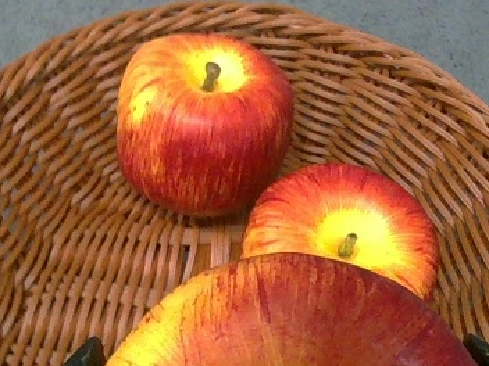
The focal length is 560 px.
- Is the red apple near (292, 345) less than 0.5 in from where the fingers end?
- no
